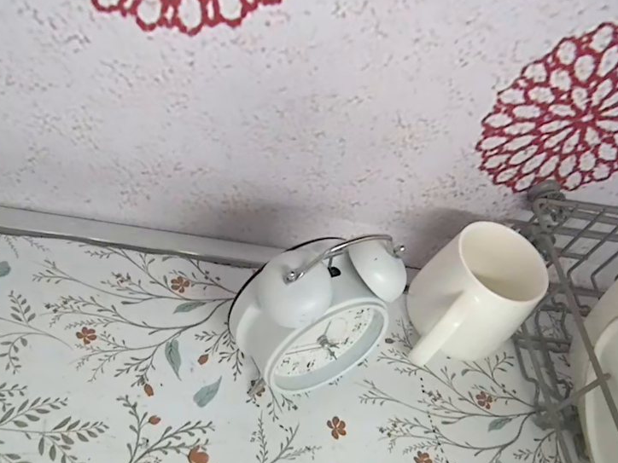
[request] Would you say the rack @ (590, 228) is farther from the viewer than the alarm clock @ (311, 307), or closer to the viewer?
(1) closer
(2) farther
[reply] 2
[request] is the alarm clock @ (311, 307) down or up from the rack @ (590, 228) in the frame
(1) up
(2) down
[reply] 2
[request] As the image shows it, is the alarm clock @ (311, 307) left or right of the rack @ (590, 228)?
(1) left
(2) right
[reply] 1
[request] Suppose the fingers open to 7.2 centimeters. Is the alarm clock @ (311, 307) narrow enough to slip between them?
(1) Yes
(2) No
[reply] 2
